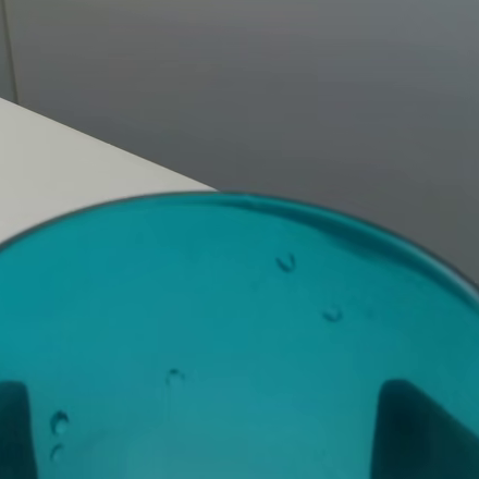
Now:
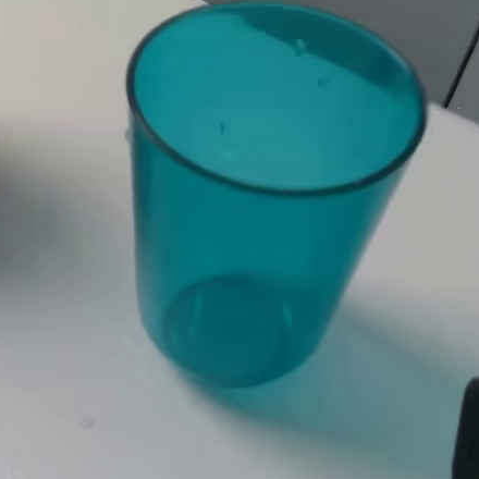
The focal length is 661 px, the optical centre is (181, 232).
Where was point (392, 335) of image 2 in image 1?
out of view
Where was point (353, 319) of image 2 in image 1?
out of view
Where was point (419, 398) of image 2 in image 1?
out of view
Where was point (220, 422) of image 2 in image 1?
out of view
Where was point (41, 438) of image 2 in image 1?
out of view
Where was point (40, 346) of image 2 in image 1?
out of view
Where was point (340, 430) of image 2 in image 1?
out of view
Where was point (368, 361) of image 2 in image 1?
out of view
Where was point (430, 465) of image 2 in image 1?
out of view
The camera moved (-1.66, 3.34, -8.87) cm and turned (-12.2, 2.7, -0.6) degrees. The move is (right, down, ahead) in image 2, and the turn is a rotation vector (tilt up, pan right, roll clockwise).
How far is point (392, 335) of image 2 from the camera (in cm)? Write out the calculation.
Match in image 1: out of view, so can't triangulate
Depth by eye ≈ 27.1 cm
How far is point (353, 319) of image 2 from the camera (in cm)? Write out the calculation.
Match in image 1: out of view, so can't triangulate
Depth by eye ≈ 27.5 cm
